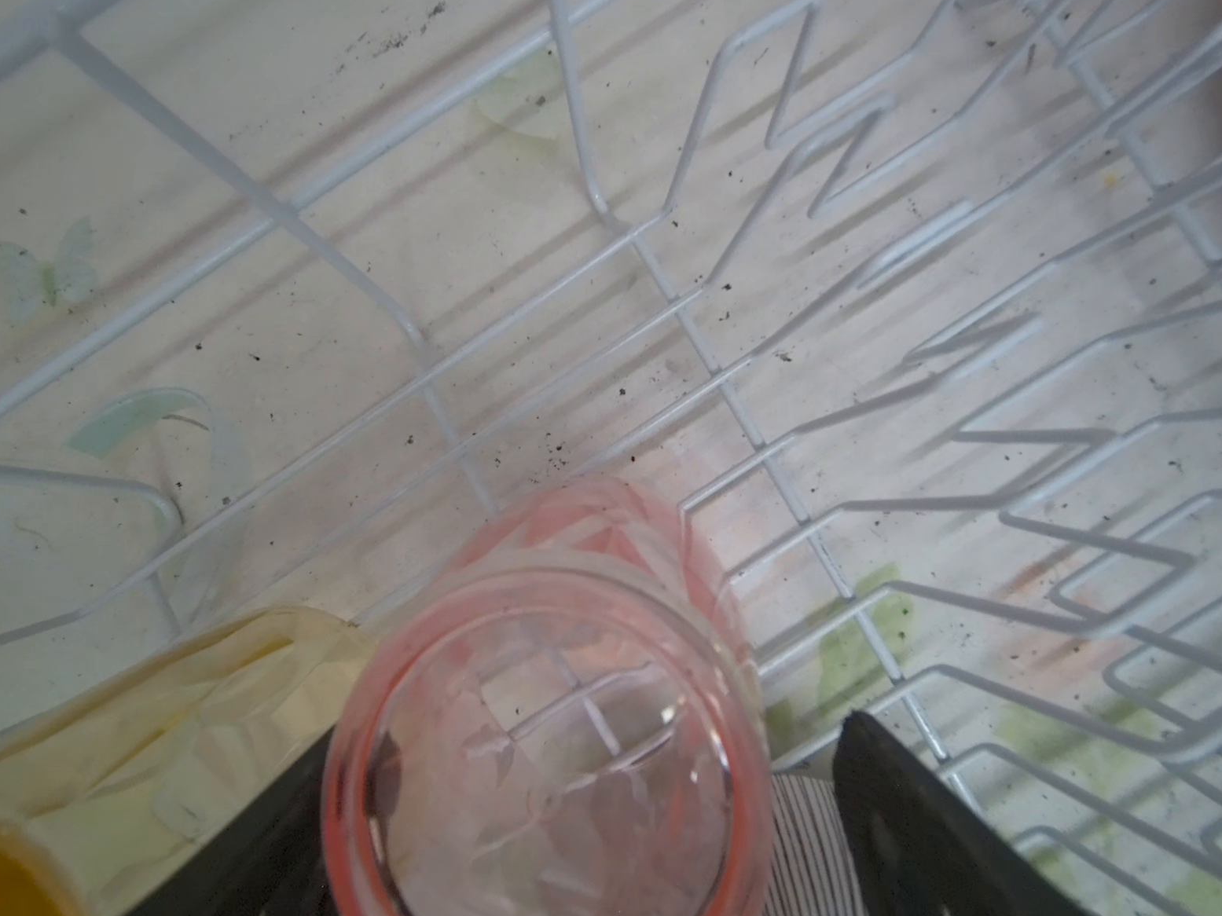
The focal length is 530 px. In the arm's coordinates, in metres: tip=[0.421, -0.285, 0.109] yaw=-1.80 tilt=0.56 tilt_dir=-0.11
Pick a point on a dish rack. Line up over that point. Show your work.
Dish rack: at (896, 272)
Where the gripper would land: (603, 753)
Offset right in the image ≈ 0.099 m
Offset up in the image ≈ 0.116 m
Image right, in the arm's axes = (cos(yaw), sin(yaw)) = (cos(-1.80), sin(-1.80)) = (-0.227, -0.974)
Image up, in the arm's axes = (-sin(yaw), cos(yaw)) = (0.974, -0.227)
Move = offset right · image right + offset up · image up = 0.099 · (-0.227, -0.974) + 0.116 · (0.974, -0.227) = (0.091, -0.123) m
Goal = tip + move = (0.421, -0.285) + (0.091, -0.123) = (0.512, -0.408) m
Distance to move = √(0.091² + (-0.123)²) = 0.153 m
Lined up to begin with (within 0.02 m)? 0.153 ≥ 0.02, so no
